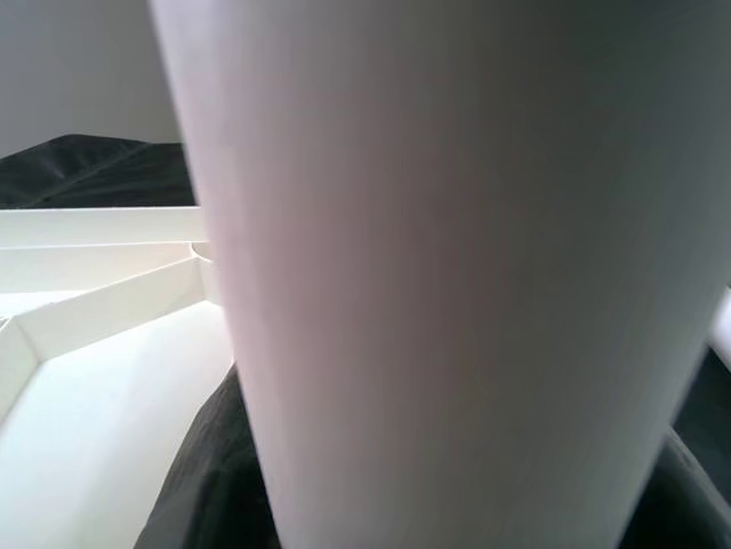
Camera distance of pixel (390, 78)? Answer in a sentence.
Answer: Along the camera's viewing axis, pixel (390, 78) is 0.042 m out.
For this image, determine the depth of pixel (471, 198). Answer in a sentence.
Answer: Looking through the camera, pixel (471, 198) is about 0.044 m away.
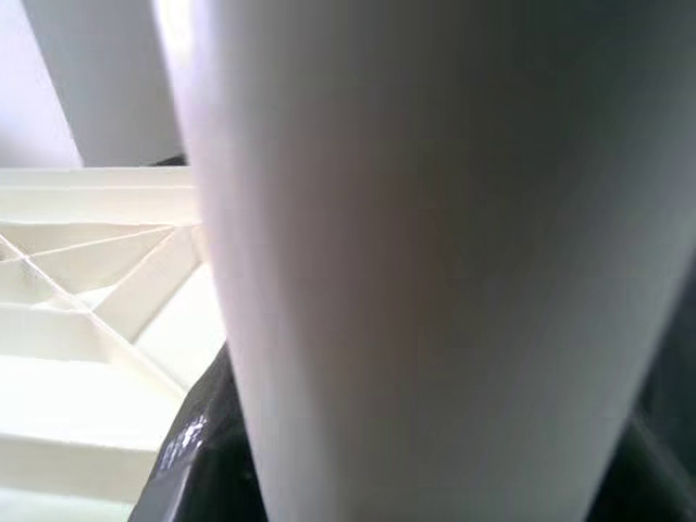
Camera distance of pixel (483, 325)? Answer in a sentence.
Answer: Along the camera's viewing axis, pixel (483, 325) is 0.047 m out.
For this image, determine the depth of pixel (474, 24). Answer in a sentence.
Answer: Looking through the camera, pixel (474, 24) is about 0.036 m away.
